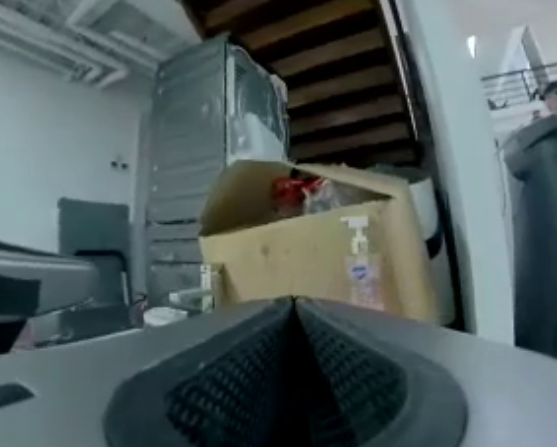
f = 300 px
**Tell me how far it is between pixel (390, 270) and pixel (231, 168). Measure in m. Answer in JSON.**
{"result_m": 0.482}

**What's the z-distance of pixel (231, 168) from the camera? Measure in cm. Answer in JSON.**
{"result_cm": 79.4}

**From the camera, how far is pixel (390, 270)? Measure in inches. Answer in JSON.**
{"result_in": 21.8}

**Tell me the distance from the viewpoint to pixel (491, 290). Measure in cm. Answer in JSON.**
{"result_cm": 65.6}

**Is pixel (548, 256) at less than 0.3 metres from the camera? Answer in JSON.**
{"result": false}

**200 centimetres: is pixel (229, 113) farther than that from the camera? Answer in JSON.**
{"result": false}

